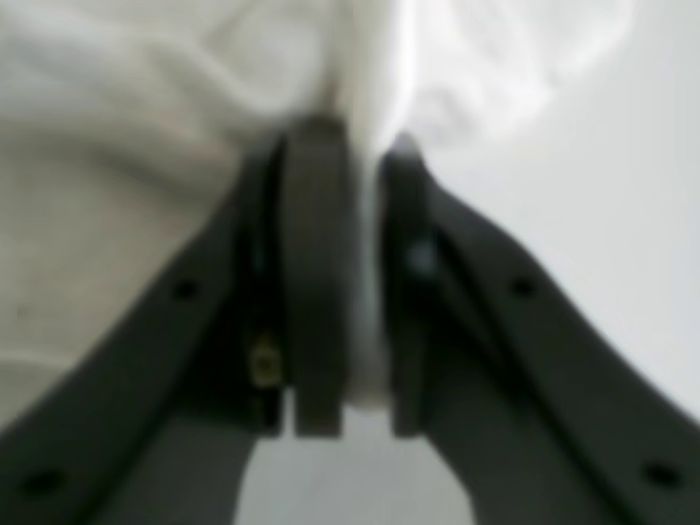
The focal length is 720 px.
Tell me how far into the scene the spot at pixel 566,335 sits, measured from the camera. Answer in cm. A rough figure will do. ~8 centimeters
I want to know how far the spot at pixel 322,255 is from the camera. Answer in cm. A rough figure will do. ~9 centimeters
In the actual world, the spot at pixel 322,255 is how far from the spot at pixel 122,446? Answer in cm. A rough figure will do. ~4 centimeters
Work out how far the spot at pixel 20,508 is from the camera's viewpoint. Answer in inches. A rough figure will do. ~2 inches
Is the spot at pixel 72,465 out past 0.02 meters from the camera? Yes
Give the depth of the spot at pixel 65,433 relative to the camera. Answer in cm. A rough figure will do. ~6 centimeters
